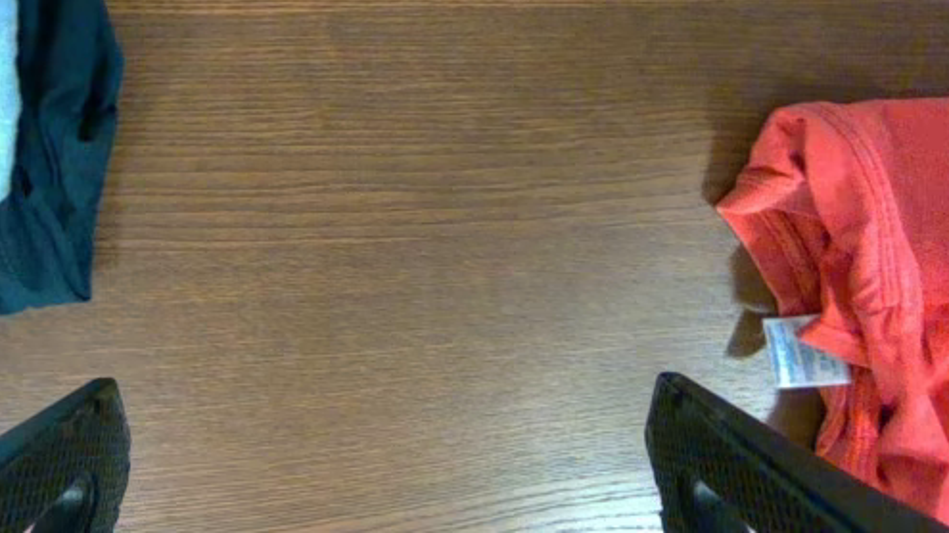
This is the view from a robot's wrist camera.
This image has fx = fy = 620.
**Along the approach direction, how far is the white tag past the fingertips?**
165 mm

**The red cloth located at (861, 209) sideways from the fingers: how far?**
right: 204 mm

**For alignment with the white tag, what lateral step should the arm take?**
right: 205 mm

